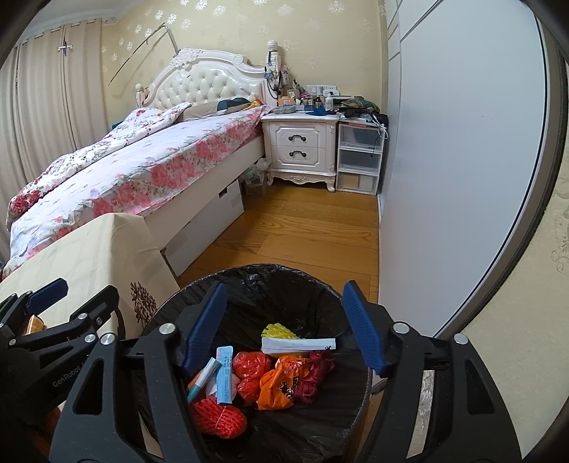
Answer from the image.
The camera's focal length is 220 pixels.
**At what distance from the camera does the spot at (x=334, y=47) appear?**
The estimated depth of the spot at (x=334, y=47) from the camera is 126.3 centimeters.

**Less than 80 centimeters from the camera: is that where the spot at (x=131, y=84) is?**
No.

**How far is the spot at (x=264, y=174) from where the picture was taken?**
The distance between the lens and the spot at (x=264, y=174) is 150.2 centimeters.

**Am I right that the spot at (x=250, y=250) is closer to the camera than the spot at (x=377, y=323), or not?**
No.

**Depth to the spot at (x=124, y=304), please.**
The estimated depth of the spot at (x=124, y=304) from the camera is 20.0 centimeters.

